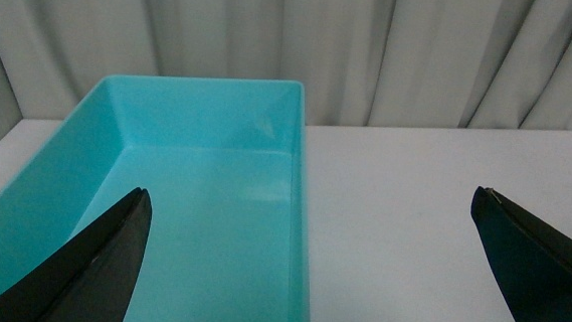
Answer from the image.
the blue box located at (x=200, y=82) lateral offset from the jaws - left by 8.9 centimeters
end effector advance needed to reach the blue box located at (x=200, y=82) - 34.4 centimeters
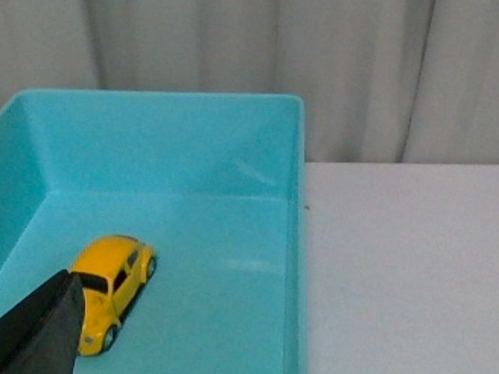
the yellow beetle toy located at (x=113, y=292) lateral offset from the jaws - left by 10.2 centimeters
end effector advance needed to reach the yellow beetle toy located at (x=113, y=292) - 20.6 centimeters
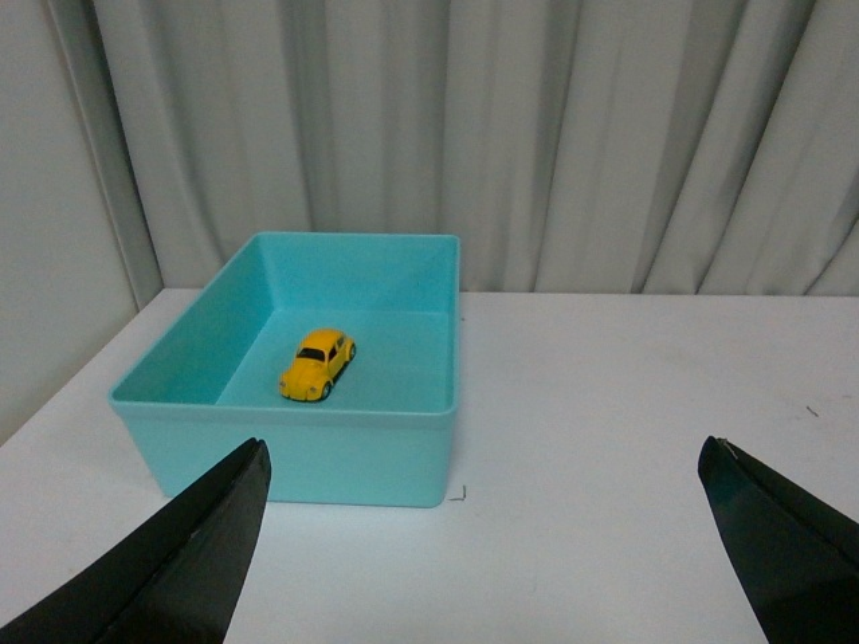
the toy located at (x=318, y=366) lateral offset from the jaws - left by 11.2 centimeters
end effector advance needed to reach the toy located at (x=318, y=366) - 34.1 centimeters
